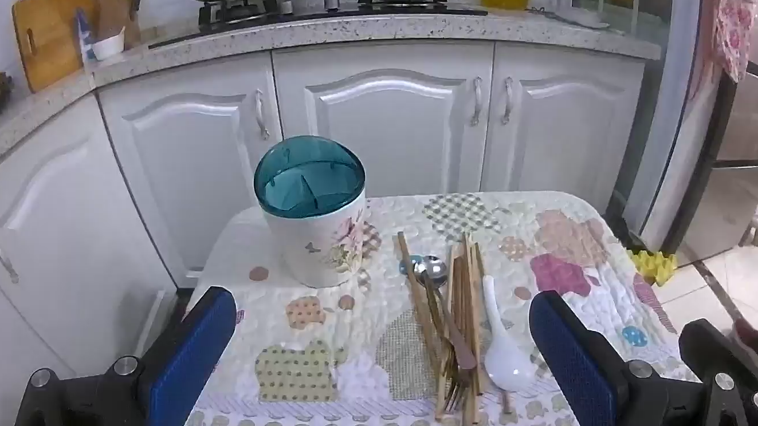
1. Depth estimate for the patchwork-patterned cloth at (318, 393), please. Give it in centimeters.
Depth: 29.1 centimeters.
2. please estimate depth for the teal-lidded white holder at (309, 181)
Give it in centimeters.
It's 43.0 centimeters away.
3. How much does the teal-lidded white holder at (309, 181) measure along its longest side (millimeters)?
It's about 180 millimeters long.
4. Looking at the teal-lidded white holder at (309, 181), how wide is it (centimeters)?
It measures about 10.5 centimeters.
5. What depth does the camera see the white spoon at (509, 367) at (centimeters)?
It's roughly 29.3 centimeters from the lens.
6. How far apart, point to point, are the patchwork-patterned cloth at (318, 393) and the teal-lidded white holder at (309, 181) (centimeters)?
About 24.8 centimeters, straight-line.
